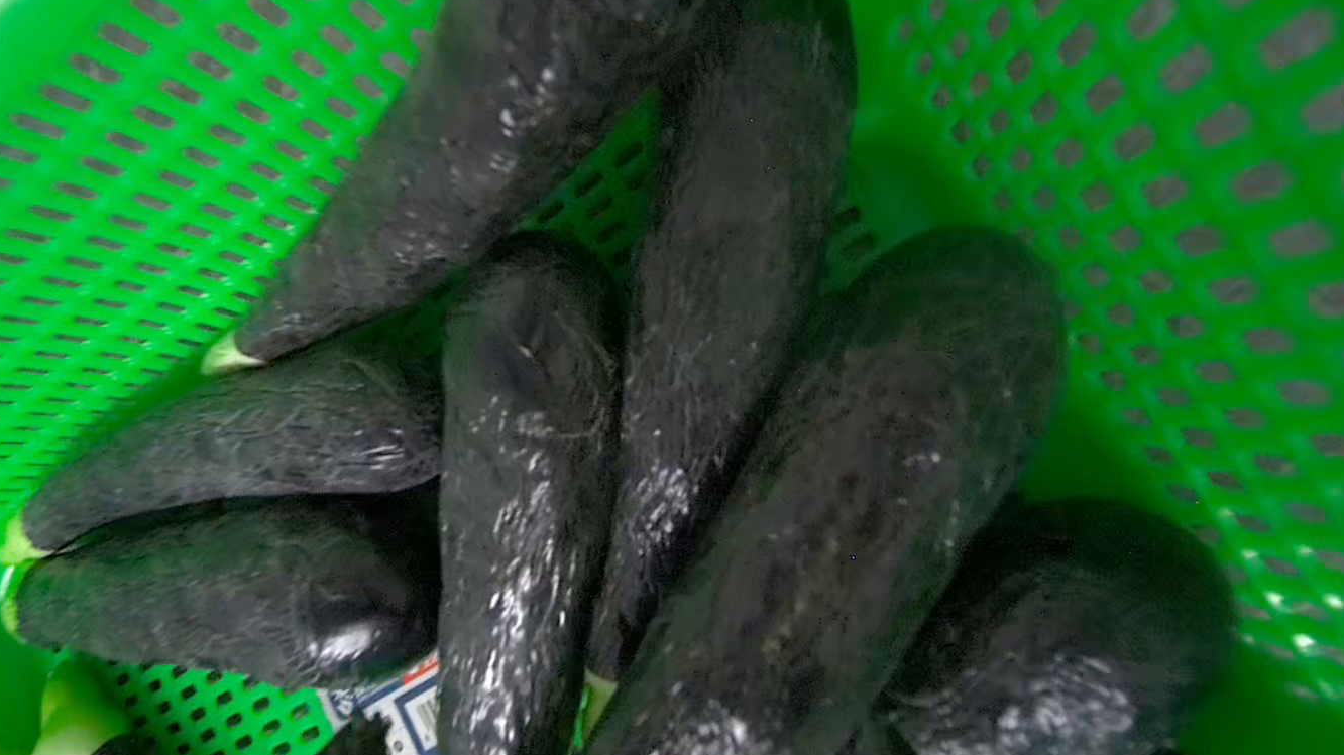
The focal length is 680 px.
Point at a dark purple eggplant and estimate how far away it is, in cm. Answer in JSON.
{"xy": [760, 100], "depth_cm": 10.6}
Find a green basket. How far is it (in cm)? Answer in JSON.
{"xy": [1244, 7], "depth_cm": 7.7}
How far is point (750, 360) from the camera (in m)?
0.109
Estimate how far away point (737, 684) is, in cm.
9.8
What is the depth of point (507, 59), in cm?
9.5
